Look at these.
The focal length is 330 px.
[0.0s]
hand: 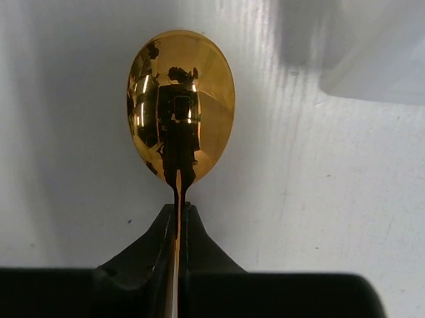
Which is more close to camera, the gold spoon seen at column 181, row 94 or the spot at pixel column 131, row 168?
That would be the gold spoon seen at column 181, row 94.
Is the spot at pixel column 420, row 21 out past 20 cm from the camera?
No.
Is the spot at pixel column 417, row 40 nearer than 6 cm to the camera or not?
No.
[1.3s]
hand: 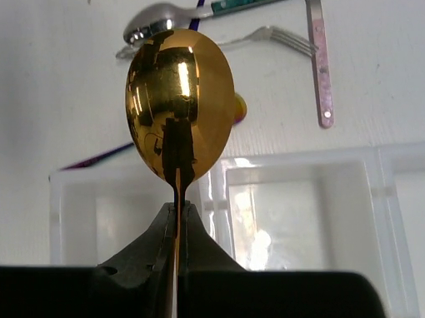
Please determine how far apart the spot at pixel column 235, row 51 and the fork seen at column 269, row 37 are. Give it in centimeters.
~4.0 cm
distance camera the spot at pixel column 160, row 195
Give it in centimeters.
30.8 cm, roughly.
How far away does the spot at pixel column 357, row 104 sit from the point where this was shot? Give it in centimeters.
Close to 34.1 cm.
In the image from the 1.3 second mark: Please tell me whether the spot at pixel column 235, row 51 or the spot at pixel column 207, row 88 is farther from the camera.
It would be the spot at pixel column 235, row 51.
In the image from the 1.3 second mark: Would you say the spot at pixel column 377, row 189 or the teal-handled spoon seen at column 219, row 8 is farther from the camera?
The teal-handled spoon seen at column 219, row 8 is further away.
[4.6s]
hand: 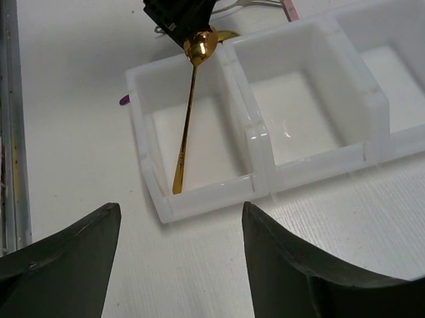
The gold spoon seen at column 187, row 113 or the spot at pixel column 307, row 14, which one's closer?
That's the gold spoon seen at column 187, row 113.
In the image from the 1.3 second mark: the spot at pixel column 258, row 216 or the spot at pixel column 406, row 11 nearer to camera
The spot at pixel column 258, row 216 is closest.
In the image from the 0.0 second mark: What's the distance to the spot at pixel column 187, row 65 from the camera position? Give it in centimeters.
11.5 cm or so.
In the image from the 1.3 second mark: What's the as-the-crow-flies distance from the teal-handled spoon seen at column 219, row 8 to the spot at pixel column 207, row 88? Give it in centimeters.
Around 26.8 cm.
